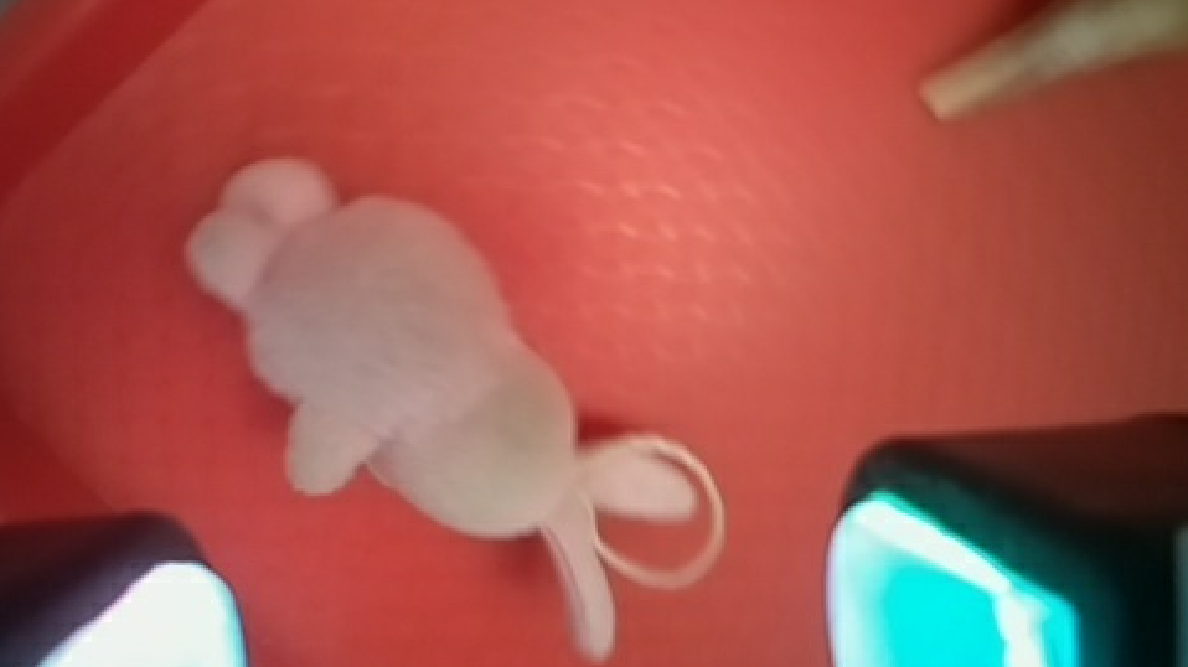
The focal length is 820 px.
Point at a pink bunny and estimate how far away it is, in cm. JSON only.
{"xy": [375, 313], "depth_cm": 12.8}
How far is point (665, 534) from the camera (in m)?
0.176
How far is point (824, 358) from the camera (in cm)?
17.8
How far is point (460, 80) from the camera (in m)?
0.156
